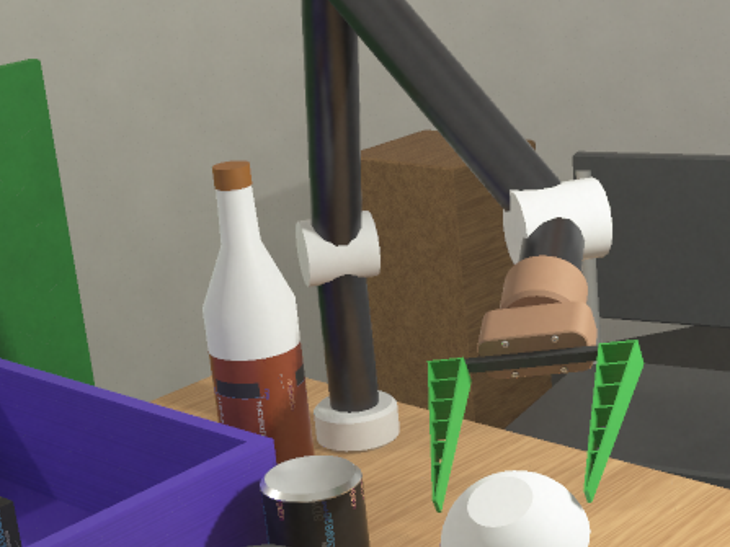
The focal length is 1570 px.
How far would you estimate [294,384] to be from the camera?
4.185 ft

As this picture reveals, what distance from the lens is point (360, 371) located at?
4.667ft

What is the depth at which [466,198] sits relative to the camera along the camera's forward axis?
272.1 cm

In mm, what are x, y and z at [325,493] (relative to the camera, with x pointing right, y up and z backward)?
(-27, -154, -1095)

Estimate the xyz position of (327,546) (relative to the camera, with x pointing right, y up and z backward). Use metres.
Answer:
(-0.026, -0.192, -1.103)

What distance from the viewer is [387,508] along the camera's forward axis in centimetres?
131.2

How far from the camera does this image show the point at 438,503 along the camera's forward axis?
38.31 inches

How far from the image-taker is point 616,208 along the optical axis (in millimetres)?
2767

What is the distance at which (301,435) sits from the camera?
128.9 cm

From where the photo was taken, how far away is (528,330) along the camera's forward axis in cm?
104.8

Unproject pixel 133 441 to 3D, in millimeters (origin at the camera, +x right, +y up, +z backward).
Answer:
(-189, -137, -1277)

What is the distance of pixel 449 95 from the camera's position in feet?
3.850
